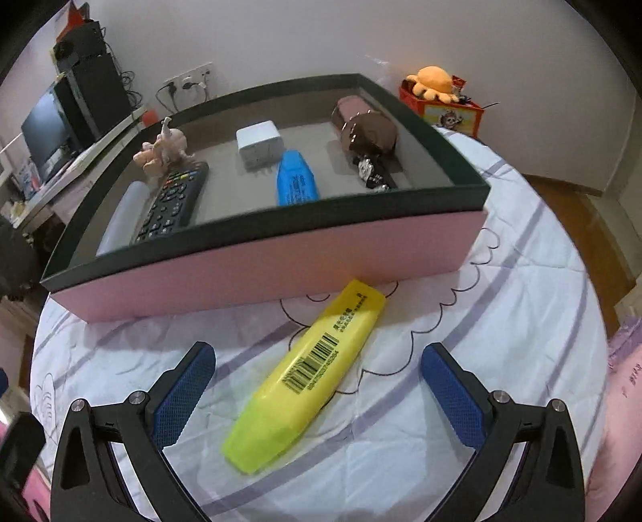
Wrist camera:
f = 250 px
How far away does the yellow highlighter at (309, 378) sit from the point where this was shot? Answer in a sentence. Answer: The camera is 0.094 metres from the yellow highlighter at (309, 378).
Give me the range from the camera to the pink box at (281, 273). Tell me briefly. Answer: Depth: 0.111 metres.
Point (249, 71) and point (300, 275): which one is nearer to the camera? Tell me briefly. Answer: Point (300, 275), I think.
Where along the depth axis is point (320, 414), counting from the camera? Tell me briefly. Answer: 0.096 metres or so.
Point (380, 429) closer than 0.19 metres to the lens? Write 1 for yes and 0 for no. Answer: 1
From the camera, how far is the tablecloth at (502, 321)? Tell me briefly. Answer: Estimated at 0.104 metres.
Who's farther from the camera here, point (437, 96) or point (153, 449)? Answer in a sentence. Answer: My answer is point (437, 96).
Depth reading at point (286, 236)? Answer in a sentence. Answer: Its depth is about 0.093 metres.
